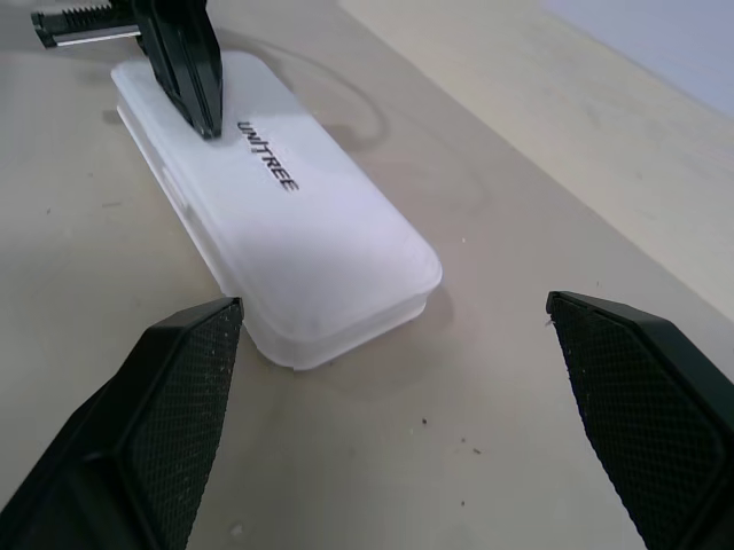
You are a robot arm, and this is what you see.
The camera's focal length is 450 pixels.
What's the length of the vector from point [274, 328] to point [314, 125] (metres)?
0.121
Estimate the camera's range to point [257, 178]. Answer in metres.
0.192
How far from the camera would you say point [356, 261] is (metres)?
0.175
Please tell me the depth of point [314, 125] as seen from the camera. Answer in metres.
0.227
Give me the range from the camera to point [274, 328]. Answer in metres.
0.150
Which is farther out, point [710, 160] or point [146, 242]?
point [710, 160]
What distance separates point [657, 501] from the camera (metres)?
0.065
